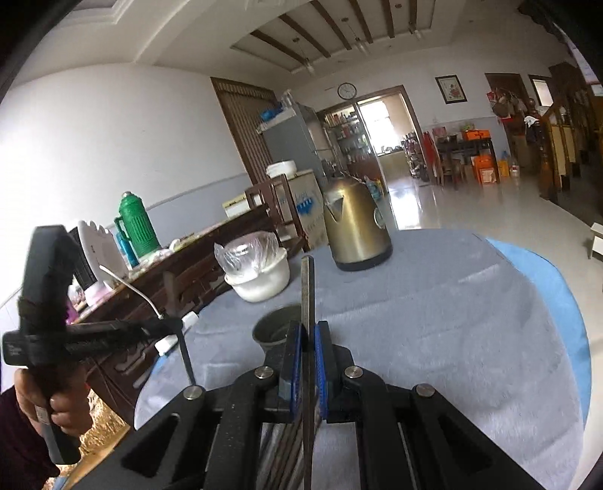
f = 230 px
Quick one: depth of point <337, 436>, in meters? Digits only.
0.208

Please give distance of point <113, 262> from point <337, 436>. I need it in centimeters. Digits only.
76.9

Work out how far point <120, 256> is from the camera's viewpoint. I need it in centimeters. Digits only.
61.1

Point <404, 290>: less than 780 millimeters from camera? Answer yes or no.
Yes.

